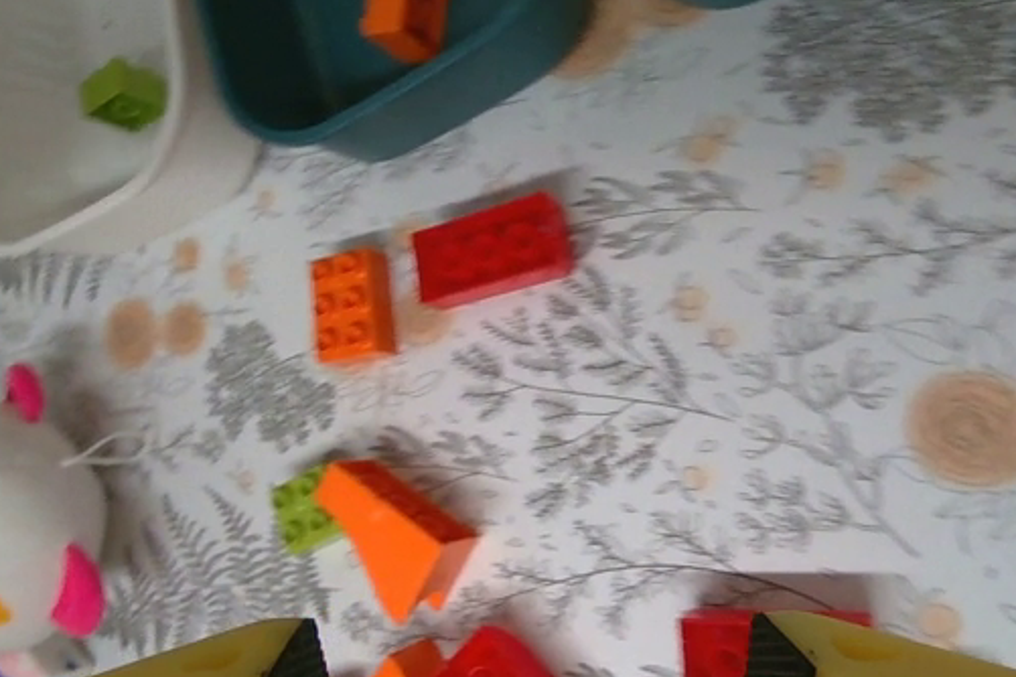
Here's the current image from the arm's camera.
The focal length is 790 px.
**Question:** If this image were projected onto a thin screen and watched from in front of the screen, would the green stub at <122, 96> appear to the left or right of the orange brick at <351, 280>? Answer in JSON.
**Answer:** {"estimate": "left"}

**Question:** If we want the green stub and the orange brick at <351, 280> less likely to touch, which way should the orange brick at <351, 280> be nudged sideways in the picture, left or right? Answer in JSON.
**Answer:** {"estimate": "right"}

